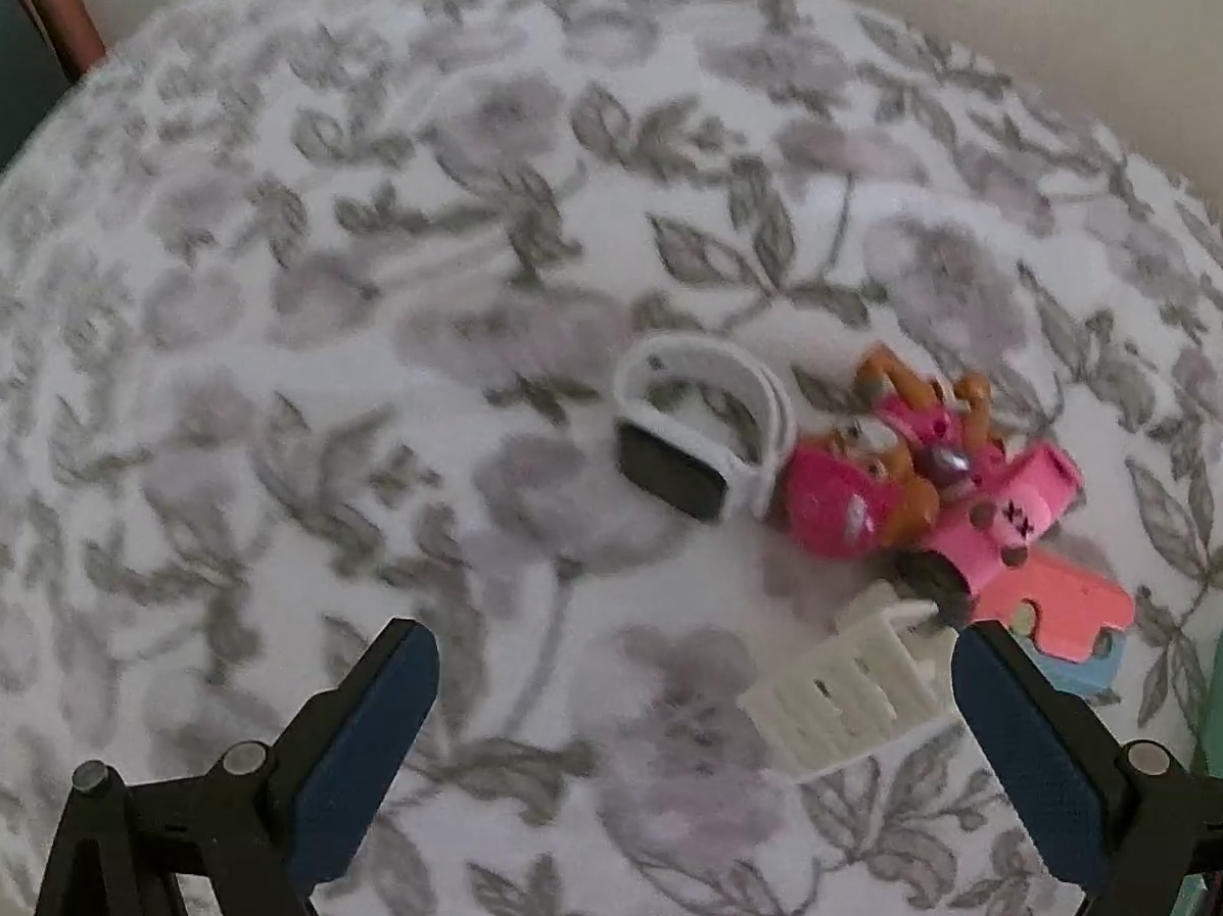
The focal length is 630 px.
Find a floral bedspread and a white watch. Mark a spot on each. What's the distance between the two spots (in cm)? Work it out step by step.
Floral bedspread: at (253, 376), depth ≈ 19.8 cm
White watch: at (668, 459), depth ≈ 17.2 cm
Difference across the image ≈ 16.5 cm
Depth difference = 19.8 − 17.2 = 2.6 cm
Straight-line distance = √(difference across the image² + depth difference²) = √(16.5² + 2.6²) = 16.7 cm
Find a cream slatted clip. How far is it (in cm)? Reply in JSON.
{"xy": [878, 680], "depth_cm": 13.4}
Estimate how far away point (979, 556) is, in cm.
14.1
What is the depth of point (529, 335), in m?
0.203
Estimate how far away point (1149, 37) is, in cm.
23.5
